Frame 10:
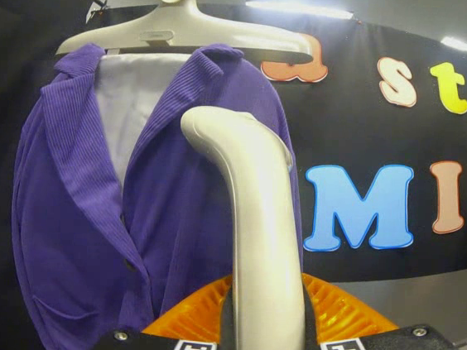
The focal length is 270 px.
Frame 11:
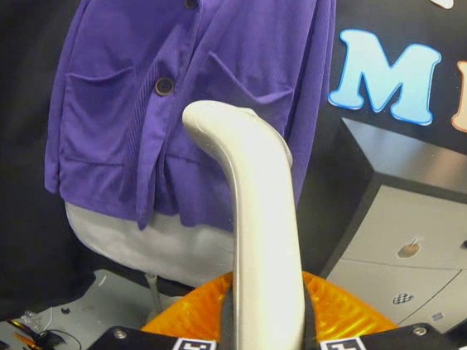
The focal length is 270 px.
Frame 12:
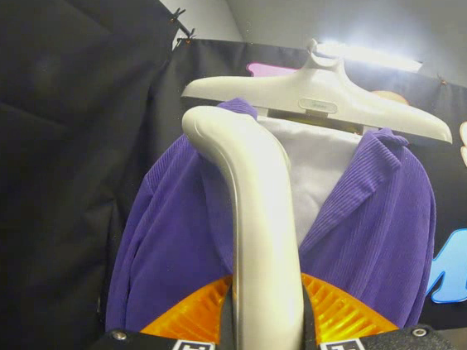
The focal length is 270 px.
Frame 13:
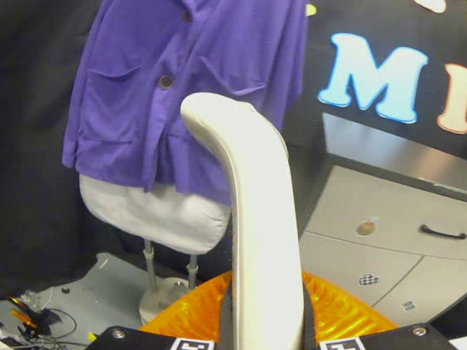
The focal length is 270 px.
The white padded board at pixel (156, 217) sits 18.8 inches from the camera.
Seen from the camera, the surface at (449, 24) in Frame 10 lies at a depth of 76.8 inches.
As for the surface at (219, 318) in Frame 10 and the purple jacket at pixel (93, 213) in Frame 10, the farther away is the purple jacket at pixel (93, 213) in Frame 10.
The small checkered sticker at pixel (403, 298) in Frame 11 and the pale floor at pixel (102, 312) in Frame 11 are 49.1 inches apart.
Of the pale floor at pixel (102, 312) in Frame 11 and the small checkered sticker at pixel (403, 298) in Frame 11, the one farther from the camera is the pale floor.
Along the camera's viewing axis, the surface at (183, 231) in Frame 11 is 14.2 inches out.
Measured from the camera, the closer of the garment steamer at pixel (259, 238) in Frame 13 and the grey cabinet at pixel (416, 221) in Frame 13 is the garment steamer.
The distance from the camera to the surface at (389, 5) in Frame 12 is 71.1 inches.
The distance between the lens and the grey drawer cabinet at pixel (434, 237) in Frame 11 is 12.4 inches.
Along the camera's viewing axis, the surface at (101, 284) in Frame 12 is 31.4 inches out.
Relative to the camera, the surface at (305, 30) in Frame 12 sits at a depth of 108.2 inches.
